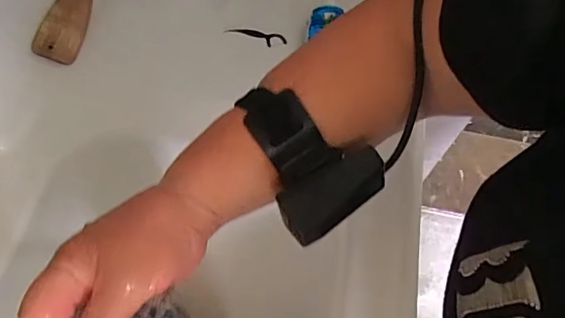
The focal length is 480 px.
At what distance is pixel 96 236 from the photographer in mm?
273

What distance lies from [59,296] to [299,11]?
39.6 centimetres

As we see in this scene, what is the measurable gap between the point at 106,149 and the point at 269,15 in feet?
0.771

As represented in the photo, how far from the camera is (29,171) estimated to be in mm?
454

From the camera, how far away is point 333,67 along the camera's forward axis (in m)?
0.310

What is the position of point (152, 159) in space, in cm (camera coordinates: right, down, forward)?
(-13.5, 0.0, 49.3)

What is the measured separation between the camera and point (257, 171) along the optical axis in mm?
295

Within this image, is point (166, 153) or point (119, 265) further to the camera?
point (166, 153)

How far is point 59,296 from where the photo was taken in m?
0.267

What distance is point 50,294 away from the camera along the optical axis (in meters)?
0.265

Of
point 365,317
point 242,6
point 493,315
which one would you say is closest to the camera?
point 493,315

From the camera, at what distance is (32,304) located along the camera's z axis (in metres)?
0.265

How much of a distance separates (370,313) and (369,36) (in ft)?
0.754

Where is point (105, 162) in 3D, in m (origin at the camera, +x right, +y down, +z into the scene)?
(-0.180, 0.004, 0.482)

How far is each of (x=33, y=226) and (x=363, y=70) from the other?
1.115ft

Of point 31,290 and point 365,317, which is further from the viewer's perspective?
point 365,317

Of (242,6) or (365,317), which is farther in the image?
(242,6)

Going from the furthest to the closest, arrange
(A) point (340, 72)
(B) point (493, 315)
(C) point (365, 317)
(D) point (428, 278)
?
(D) point (428, 278), (C) point (365, 317), (A) point (340, 72), (B) point (493, 315)

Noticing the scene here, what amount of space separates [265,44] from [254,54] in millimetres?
17

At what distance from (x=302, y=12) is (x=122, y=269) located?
37.7 cm

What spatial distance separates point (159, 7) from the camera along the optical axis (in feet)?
1.822

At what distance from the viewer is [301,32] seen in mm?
545

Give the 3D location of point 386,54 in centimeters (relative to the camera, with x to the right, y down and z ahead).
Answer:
(6.7, -6.8, 30.9)
